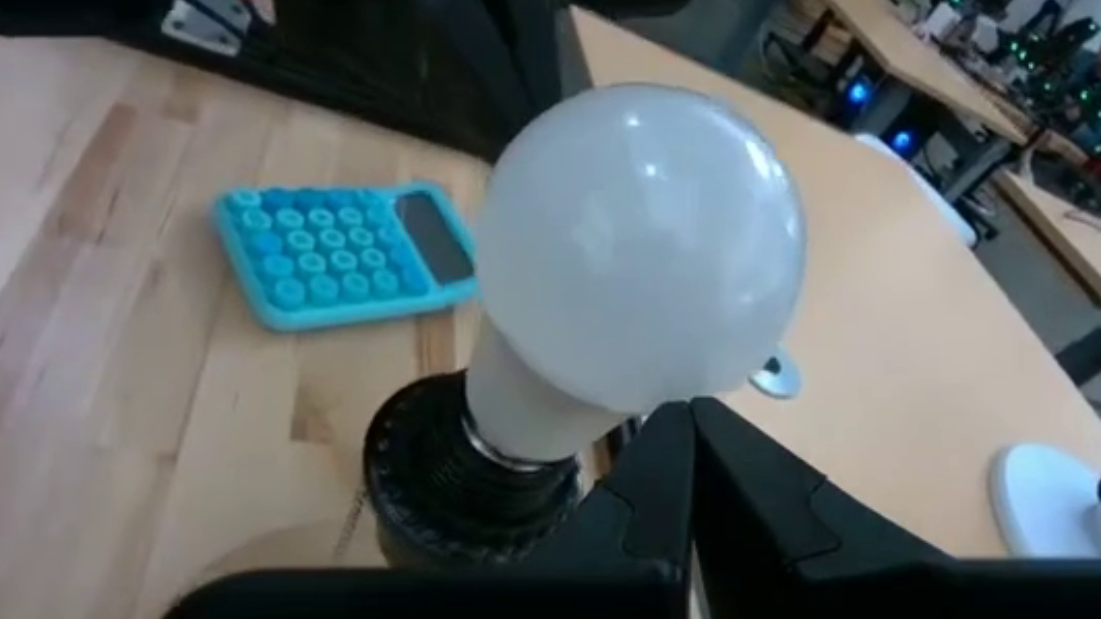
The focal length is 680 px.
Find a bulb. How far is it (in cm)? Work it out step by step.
Pixel: (640, 220)
Opposite edges: (633, 412), (642, 85)
Apparent size = sqrt((642 - 633)^2 + (412 - 85)^2) = 327 px
Real size ≈ 6.1 cm
Distance from the camera = focal length * real size / apparent size = 680 * 6.1 / 327 = 12.7 cm
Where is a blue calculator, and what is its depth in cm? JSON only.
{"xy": [346, 255], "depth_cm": 42.9}
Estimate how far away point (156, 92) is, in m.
0.473
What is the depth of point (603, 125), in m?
0.121
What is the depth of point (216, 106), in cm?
49.4
